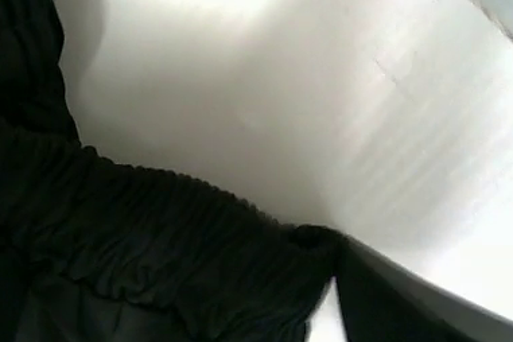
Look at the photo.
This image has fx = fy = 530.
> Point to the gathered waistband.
[162, 241]
